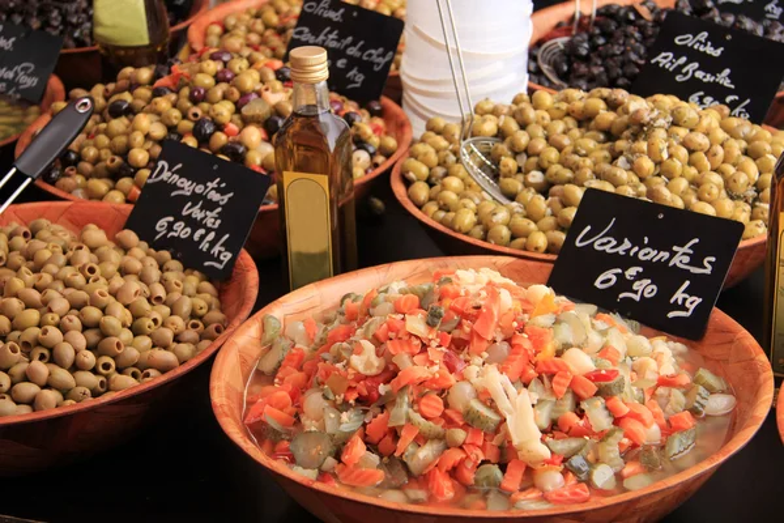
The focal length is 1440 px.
To pick up the glass bottle located at <314, 177>, how wide is it across? Answer in a sentence.
I'd say 0.07 m.
hmm, the wooden bowl rim located at <484, 514> or the glass bottle located at <314, 177>, which one is actually larger
Tell me briefly.
Going with the wooden bowl rim.
In this picture, how far from the camera is the chopped vegetable salad? Answer in a sentence.
Its depth is about 1.08 m.
